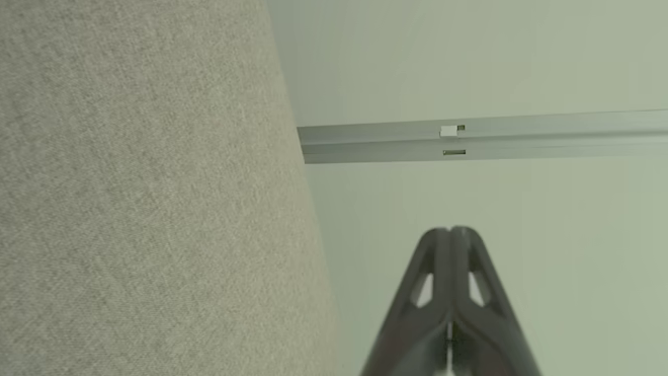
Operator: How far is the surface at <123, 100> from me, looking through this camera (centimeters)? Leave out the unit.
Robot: 21.7
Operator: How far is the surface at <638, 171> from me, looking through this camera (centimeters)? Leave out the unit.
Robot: 64.9
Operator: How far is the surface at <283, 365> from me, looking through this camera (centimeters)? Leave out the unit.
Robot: 34.4
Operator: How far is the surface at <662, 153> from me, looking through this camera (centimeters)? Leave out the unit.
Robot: 62.5
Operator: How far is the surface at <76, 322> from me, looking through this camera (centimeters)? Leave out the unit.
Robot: 18.7
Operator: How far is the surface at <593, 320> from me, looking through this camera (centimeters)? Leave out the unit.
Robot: 79.0
